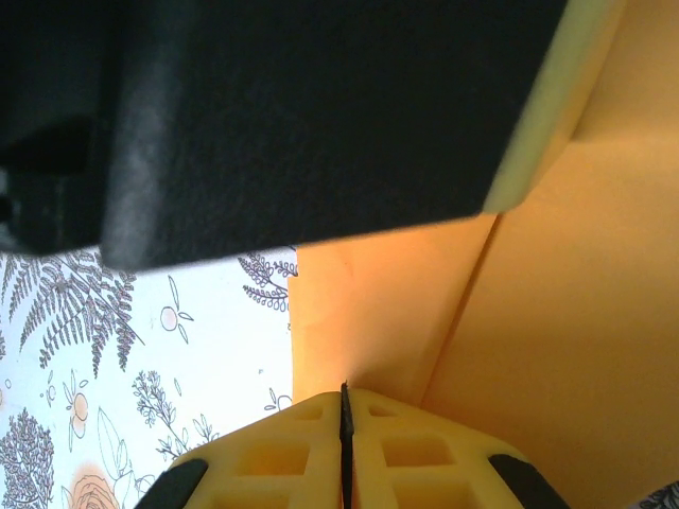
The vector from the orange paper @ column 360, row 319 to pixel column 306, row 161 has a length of six centimetres.
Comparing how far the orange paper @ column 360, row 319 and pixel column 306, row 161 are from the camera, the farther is the orange paper @ column 360, row 319.
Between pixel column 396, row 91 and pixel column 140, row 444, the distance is fifteen centimetres.
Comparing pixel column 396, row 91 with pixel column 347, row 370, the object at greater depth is pixel column 347, row 370.
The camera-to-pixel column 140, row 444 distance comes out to fourteen centimetres.
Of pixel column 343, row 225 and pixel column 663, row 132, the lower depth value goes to pixel column 343, row 225.
